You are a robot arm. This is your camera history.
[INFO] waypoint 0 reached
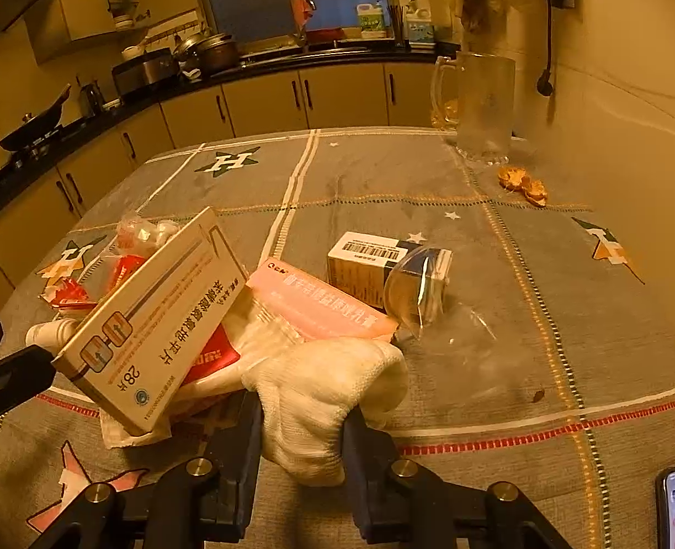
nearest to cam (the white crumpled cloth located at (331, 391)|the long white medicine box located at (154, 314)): The white crumpled cloth
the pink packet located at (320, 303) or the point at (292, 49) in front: The pink packet located at (320, 303)
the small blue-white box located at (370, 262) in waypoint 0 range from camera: 8 inches
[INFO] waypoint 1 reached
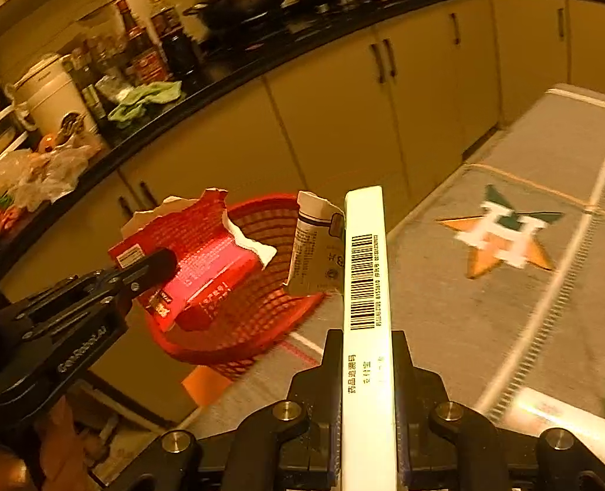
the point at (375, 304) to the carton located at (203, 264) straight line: 6 inches
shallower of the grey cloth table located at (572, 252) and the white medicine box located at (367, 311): The white medicine box
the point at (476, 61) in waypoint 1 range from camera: 48 inches
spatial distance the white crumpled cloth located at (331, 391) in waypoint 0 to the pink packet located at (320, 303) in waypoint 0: 4 inches
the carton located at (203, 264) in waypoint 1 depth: 9 inches
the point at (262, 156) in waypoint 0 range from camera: 19 inches
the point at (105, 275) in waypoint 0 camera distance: 11 inches
